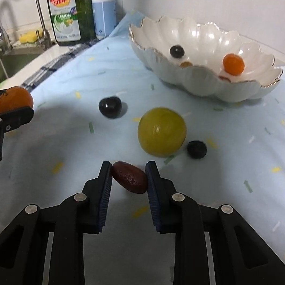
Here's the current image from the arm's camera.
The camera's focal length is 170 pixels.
Prompt: the glossy black plum at column 110, row 107, width
Response: 28 mm.

Prompt: Could you tell me how far apart the white scalloped ceramic bowl at column 255, row 95 and the wrinkled dark red date at column 129, row 177 really are?
Response: 196 mm.

Prompt: Compute the norm of the vector from the green dish soap bottle at column 67, row 9 to the blue pump bottle at column 103, row 14.
Response: 91 mm.

Prompt: From this vantage point, how far off is the glossy black plum at column 110, row 107?
Response: 195 mm.

